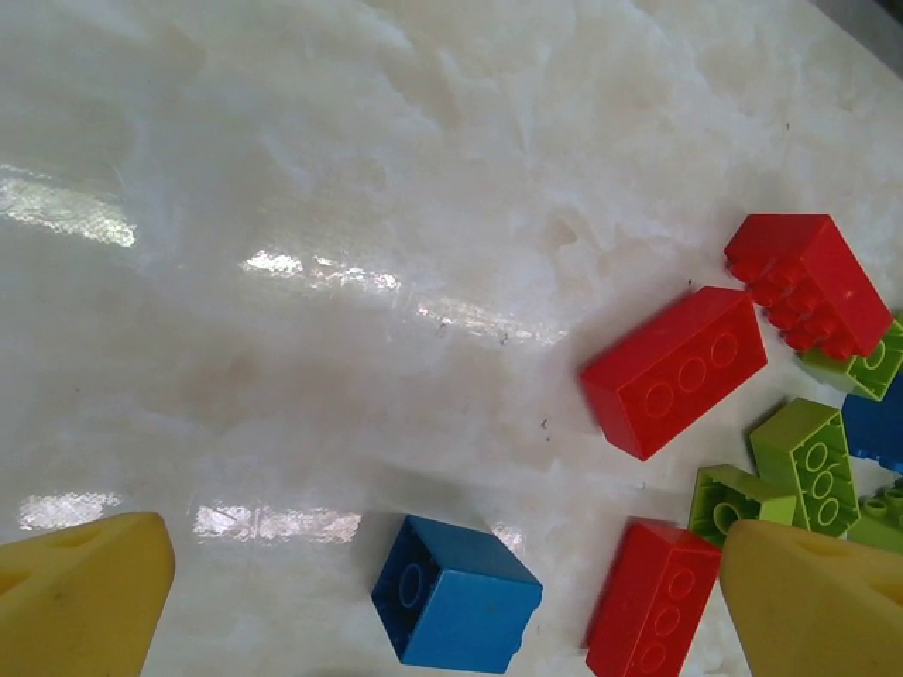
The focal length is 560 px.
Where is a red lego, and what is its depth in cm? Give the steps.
Pixel: (675, 366)
Edges: (599, 423), (754, 314)
Size in the image = √((754 - 599)² + (423 - 314)²) = 189 px
Real size ≈ 6.7 cm
Depth = focal length · real size / size in the image = 560 · 6.7 / 189 = 19.9 cm
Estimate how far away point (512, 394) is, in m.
0.192
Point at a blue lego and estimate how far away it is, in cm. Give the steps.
Pixel: (456, 598)
Edges: (383, 570), (522, 631)
Size in the image = √((522 - 383)² + (631 - 570)²) = 152 px
Real size ≈ 4.8 cm
Depth = focal length · real size / size in the image = 560 · 4.8 / 152 = 17.7 cm
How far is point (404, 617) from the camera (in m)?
0.167
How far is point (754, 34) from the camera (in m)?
0.200
